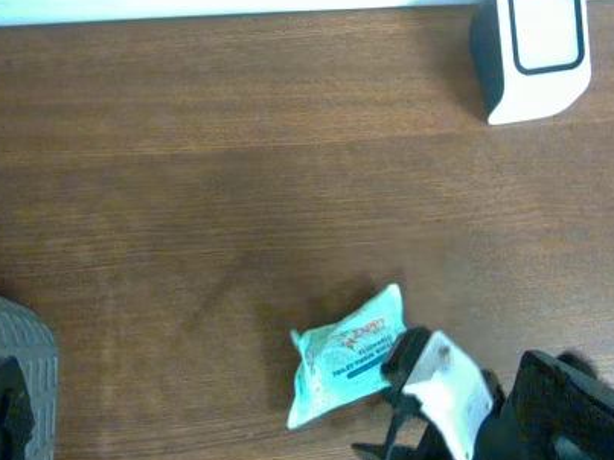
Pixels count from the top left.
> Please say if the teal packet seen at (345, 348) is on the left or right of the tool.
Right
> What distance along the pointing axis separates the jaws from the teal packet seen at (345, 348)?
26 centimeters
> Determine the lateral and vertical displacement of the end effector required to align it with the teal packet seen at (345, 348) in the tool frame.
Right: 6 centimeters, then down: 23 centimeters
